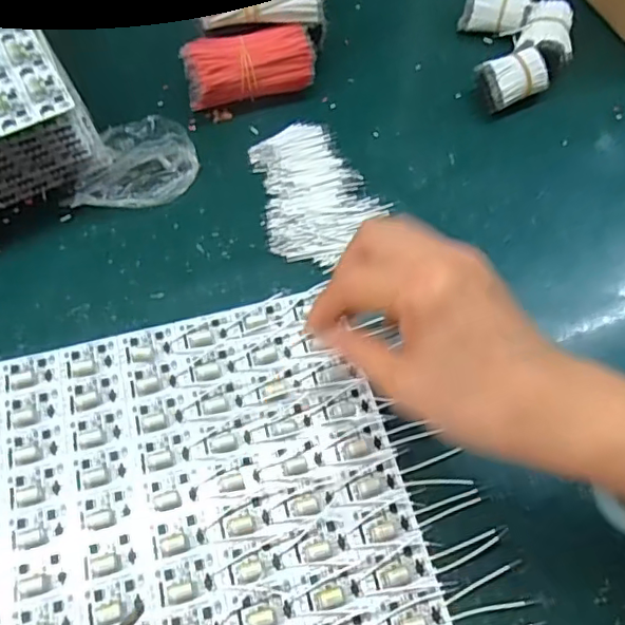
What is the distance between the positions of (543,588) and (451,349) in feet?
0.52

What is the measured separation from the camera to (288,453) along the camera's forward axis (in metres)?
0.34

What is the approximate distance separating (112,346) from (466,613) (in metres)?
0.25

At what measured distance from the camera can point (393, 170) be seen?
44.1 cm

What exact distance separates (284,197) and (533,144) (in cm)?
20.2

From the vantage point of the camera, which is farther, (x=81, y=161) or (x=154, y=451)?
(x=81, y=161)

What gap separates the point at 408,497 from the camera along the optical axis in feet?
1.06

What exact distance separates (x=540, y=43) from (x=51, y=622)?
0.52 m

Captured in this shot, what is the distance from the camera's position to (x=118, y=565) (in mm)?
306

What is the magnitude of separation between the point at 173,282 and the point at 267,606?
0.20m

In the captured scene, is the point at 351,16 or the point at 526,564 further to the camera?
the point at 351,16

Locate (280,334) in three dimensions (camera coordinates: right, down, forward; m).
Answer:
(-0.020, 0.014, 0.370)

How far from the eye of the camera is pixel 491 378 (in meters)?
0.23

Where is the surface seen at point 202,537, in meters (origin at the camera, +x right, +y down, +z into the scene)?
(-0.059, 0.120, 0.313)

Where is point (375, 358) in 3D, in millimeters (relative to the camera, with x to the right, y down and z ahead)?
(29, 21, 270)

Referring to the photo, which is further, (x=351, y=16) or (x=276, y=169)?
(x=351, y=16)

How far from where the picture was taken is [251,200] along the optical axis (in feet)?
1.38

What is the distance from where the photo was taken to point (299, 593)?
0.987ft

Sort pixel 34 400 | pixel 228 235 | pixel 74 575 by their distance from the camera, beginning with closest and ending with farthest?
1. pixel 74 575
2. pixel 34 400
3. pixel 228 235

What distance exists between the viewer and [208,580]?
303 millimetres

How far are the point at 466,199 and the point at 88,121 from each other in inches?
11.26

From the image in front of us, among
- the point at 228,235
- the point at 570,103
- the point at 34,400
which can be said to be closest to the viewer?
the point at 34,400

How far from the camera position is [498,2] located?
49.2 cm
